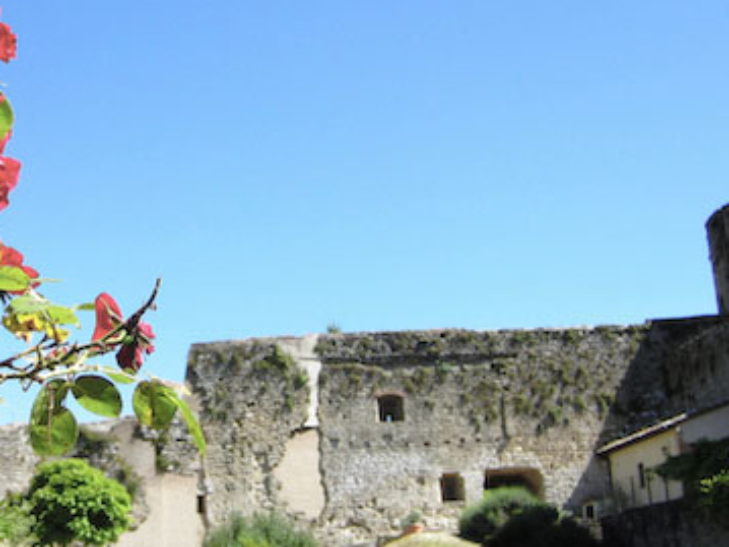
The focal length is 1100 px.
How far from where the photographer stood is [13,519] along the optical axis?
15.3 m

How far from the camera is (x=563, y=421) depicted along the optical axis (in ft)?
82.6

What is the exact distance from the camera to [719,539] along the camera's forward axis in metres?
16.0

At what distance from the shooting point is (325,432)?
24835mm

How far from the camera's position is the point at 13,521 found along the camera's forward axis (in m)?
15.2

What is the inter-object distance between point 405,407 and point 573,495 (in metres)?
4.03

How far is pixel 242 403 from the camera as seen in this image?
2492 cm

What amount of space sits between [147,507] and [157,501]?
254 millimetres

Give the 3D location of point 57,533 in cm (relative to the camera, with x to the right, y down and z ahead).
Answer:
(-490, 416, 1713)

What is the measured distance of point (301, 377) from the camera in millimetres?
25146

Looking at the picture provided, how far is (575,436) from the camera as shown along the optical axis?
25.1 meters

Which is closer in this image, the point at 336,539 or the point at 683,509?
the point at 683,509

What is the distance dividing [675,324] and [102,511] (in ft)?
47.1

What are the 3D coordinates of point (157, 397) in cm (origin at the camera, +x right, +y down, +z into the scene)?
(-26, 15, 135)

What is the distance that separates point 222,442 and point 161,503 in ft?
7.01

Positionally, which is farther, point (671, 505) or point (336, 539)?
point (336, 539)

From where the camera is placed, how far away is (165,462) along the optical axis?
23253 mm

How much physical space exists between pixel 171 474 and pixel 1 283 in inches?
890

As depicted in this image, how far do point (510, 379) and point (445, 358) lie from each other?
58.6 inches

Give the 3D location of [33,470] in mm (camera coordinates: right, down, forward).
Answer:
(-6861, 4096, 22151)
